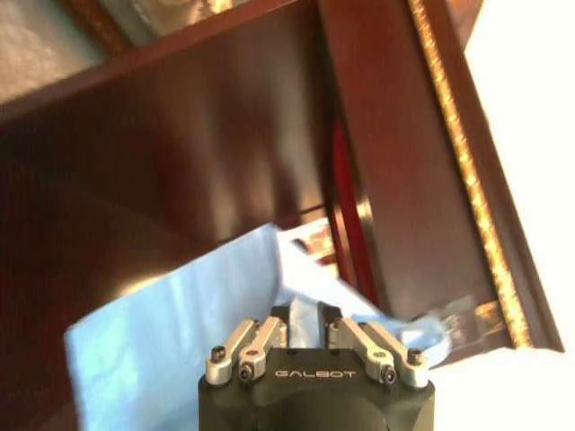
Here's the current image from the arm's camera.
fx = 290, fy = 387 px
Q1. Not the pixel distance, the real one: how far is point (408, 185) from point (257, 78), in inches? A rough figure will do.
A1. 12 inches

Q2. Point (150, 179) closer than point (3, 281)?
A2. no

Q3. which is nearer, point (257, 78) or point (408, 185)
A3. point (408, 185)

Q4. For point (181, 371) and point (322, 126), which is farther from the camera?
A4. point (322, 126)

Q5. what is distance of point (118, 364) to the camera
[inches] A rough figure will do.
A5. 15 inches

